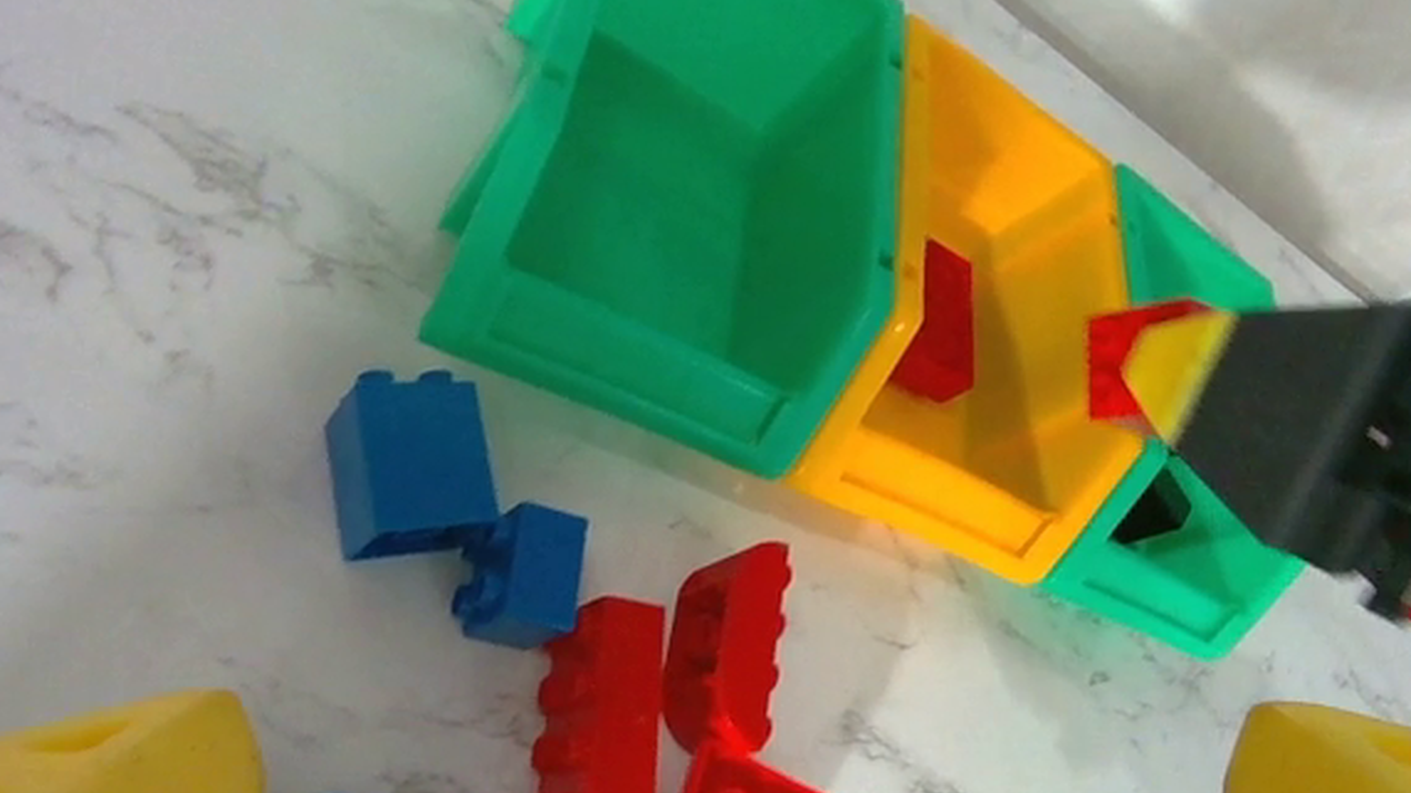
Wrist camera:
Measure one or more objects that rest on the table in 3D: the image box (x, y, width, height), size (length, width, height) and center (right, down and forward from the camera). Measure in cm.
1. blue toy block: [326, 371, 173, 190]; [4.4, 3.3, 3.2]; [-8.0, 2.0, 25.5] cm
2. blue toy block: [452, 504, 136, 143]; [3.3, 2.7, 3.2]; [-5.3, 5.0, 26.0] cm

